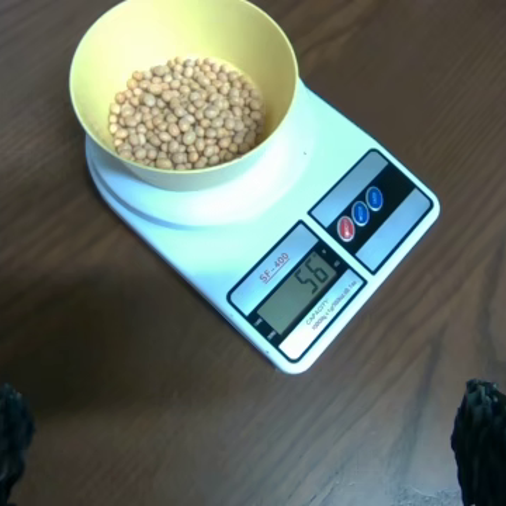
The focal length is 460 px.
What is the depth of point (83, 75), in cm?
24.8
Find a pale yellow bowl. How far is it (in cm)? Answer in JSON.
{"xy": [151, 30], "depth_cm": 27.1}
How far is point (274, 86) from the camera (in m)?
0.263
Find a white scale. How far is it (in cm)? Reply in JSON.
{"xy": [286, 241], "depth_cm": 27.4}
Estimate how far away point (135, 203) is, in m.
0.266
